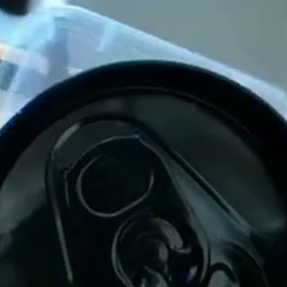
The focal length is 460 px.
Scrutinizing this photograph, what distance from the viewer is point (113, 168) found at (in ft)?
0.270

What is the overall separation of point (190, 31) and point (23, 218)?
1.577 meters

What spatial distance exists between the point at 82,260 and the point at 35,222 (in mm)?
10

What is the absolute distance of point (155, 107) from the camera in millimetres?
84

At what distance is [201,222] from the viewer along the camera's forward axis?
8.1 centimetres

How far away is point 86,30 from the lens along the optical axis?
0.442m

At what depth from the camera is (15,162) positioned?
80mm

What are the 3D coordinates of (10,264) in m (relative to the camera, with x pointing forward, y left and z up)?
(0.077, 0.023, -0.021)

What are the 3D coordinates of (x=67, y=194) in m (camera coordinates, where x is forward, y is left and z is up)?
(0.080, 0.014, -0.009)

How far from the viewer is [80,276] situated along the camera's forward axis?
78 mm

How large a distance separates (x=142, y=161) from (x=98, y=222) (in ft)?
0.044

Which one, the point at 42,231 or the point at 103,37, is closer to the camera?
the point at 42,231

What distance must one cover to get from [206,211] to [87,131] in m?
0.025

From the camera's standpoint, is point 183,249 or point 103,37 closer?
point 183,249

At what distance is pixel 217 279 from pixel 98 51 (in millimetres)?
387

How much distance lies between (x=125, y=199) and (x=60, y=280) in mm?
18

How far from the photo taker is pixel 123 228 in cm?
8.0

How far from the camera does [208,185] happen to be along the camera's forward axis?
0.272 ft

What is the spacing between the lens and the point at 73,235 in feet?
0.259

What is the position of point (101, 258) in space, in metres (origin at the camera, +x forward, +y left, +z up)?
(0.078, 0.007, -0.019)
